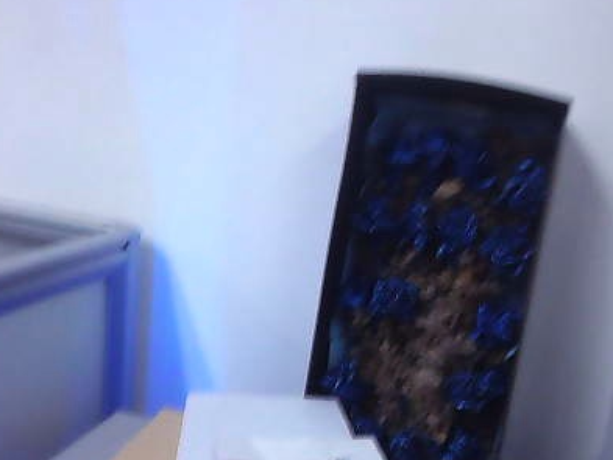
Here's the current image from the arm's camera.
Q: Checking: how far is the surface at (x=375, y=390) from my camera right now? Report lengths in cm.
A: 73.2 cm or so.
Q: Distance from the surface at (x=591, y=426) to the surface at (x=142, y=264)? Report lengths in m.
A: Around 0.592 m.
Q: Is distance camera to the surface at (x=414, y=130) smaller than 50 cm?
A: no
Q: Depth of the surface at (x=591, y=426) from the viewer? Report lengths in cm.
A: About 78.6 cm from the camera.
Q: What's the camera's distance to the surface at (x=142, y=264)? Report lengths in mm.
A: The depth is 944 mm.
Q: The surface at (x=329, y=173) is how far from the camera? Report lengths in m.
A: 0.847 m from the camera.
